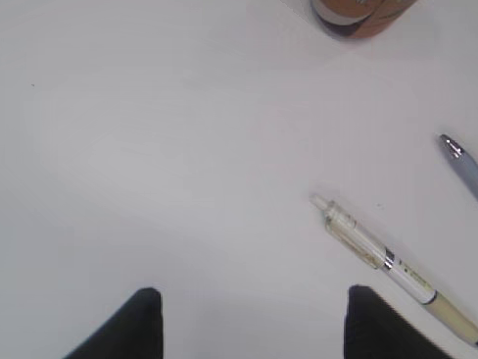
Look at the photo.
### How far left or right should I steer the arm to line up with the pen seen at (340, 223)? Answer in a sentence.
Lining my fingers up with the pen seen at (340, 223) takes a sideways move of 5.2 centimetres to the right.

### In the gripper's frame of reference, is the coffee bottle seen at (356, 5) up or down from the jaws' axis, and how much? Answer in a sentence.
The TCP, moving up or down in gripper coordinates to center on the coffee bottle seen at (356, 5), needs to go 7.4 centimetres up.

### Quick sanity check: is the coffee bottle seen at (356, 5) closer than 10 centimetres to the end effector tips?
Nope.

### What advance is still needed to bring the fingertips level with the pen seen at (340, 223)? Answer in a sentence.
The axial distance from the jaws to the pen seen at (340, 223) is 15.9 centimetres.

